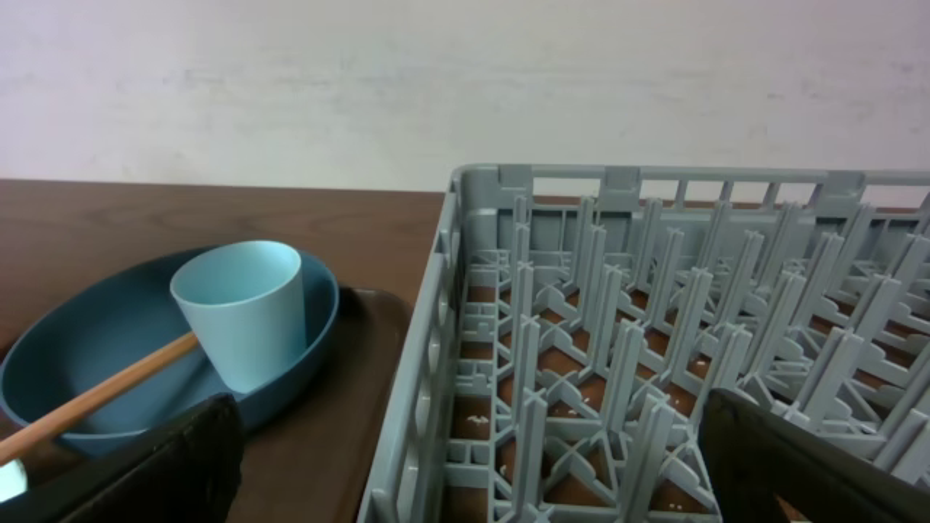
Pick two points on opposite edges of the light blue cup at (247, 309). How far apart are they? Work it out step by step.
Physical span: about 6.7 cm
Opposite edges: (198, 338), (299, 280)
Apparent span = sqrt((299 - 198)^2 + (338 - 280)^2) = 116 px
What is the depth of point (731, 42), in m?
0.499
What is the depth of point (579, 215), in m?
0.413
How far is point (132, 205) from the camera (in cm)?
59.7
